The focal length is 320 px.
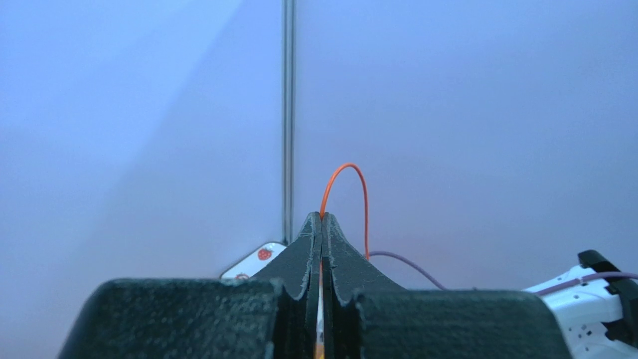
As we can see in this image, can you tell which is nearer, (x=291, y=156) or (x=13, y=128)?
(x=13, y=128)

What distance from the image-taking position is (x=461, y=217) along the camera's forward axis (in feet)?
2.782

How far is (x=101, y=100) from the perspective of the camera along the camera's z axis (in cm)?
57.6

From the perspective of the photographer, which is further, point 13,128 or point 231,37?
point 231,37

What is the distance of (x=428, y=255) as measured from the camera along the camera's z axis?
92.9cm

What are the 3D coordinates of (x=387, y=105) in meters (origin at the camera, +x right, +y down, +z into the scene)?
(0.169, -0.202, 0.853)

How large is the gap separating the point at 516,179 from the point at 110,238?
906 mm

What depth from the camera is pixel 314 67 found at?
93.1cm

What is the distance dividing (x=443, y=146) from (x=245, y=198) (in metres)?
0.578

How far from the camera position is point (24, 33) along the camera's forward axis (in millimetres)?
467

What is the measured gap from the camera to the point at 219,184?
87.4 cm

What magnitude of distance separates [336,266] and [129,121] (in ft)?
2.232

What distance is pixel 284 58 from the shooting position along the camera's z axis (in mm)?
928

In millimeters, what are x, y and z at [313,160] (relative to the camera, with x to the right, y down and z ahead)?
(-33, -70, 1041)

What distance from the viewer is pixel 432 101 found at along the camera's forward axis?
0.792 metres

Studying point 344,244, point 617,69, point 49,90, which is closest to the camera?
point 344,244

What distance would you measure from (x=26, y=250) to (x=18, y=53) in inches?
12.75

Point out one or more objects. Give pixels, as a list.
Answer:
- orange cable [346,165]
